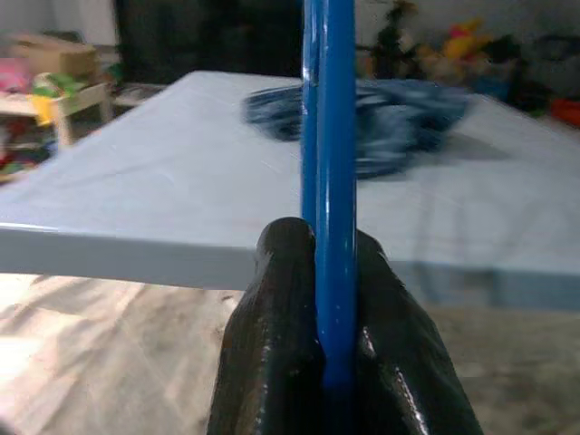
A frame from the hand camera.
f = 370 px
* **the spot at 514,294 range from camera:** 30.2 cm.
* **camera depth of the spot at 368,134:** 47.2 cm.
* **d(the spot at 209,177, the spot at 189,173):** 2.2 cm.
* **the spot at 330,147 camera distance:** 6.8 cm.
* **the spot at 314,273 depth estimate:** 7.1 cm.
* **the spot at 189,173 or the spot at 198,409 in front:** The spot at 189,173.
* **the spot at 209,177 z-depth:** 37.2 cm.
